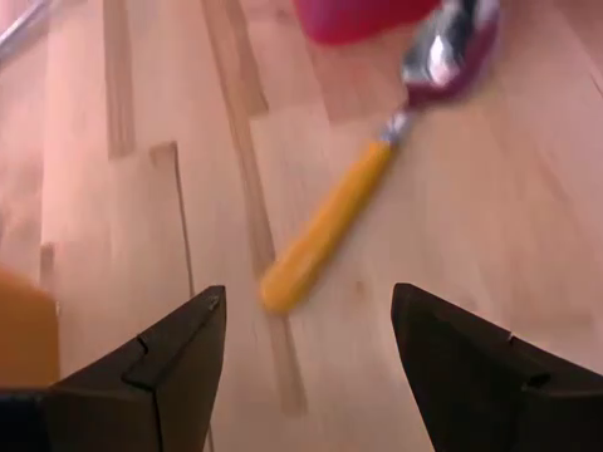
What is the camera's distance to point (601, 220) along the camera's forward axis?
7.28 inches

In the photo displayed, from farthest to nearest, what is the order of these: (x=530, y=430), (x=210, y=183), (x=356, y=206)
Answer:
(x=210, y=183) → (x=356, y=206) → (x=530, y=430)

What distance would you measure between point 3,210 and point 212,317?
0.219 metres

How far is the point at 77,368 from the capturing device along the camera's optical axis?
0.191 m

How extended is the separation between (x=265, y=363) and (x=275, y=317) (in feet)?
0.069

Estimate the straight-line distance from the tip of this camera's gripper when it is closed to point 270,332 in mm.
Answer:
83

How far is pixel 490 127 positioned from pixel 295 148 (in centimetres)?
9.8

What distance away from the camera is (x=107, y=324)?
197 mm

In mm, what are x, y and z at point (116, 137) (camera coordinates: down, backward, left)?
(-54, -240, 114)

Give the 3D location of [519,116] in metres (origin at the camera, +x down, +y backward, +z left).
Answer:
(-0.055, -0.209, -0.107)

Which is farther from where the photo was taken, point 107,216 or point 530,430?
point 107,216

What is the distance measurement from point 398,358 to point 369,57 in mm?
164

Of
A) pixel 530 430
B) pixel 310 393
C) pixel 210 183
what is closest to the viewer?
pixel 530 430

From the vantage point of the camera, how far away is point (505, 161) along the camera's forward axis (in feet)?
0.660

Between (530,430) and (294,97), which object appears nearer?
(530,430)

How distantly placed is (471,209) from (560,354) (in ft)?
0.227

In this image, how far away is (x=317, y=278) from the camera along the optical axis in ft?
0.630

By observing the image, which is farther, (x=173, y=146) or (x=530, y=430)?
(x=173, y=146)

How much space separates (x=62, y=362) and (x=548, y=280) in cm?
22.8

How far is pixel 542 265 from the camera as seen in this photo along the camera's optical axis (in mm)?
181

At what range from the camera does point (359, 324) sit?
18.2 cm

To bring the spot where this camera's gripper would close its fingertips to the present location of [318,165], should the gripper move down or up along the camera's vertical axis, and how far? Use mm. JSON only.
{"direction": "up", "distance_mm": 52}

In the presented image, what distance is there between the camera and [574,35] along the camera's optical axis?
0.222m

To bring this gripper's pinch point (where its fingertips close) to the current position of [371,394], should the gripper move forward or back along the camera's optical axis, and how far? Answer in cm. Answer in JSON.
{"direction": "forward", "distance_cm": 6.1}

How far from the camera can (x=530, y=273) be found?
18.1cm

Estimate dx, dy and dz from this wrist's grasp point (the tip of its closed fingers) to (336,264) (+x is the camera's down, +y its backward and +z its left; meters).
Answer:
(-0.002, -0.084, -0.014)

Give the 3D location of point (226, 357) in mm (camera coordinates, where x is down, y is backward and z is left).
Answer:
(60, -184, 35)
